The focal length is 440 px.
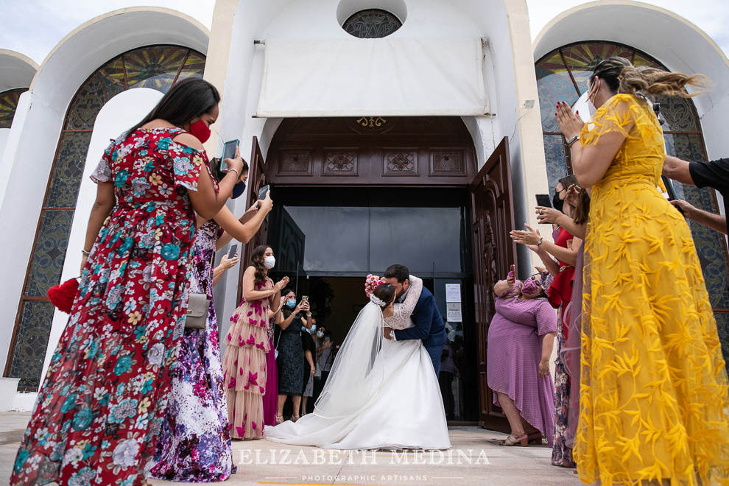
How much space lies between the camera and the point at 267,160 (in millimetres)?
6230

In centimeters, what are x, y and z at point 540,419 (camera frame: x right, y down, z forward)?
(142, 142, 354)

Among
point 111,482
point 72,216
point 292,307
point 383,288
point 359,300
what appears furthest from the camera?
point 359,300

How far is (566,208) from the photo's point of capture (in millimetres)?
2562

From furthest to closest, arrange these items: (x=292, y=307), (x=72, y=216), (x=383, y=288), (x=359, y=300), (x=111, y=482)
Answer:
1. (x=359, y=300)
2. (x=72, y=216)
3. (x=292, y=307)
4. (x=383, y=288)
5. (x=111, y=482)

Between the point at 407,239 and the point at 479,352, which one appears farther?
the point at 407,239

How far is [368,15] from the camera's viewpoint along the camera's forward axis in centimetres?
659

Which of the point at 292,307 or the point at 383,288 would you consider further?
the point at 292,307

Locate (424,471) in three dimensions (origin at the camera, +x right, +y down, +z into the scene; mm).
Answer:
(298, 1136, 2189)

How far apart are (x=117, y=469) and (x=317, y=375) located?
541cm

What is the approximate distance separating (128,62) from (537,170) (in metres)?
6.05

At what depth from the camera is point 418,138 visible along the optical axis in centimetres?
628

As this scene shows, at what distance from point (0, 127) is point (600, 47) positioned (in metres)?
9.34

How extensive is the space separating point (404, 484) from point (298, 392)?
3.33m

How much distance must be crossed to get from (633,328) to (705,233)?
547 cm

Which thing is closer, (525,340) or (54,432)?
(54,432)

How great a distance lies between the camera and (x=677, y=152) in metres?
5.88

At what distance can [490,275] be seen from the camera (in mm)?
5152

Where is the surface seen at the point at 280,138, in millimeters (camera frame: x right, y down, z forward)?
(-1212, -1508, 6332)

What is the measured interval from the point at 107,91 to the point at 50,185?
1601 mm

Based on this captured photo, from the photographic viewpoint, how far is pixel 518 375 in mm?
3652

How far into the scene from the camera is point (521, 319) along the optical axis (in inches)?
145

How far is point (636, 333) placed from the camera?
1.39 metres
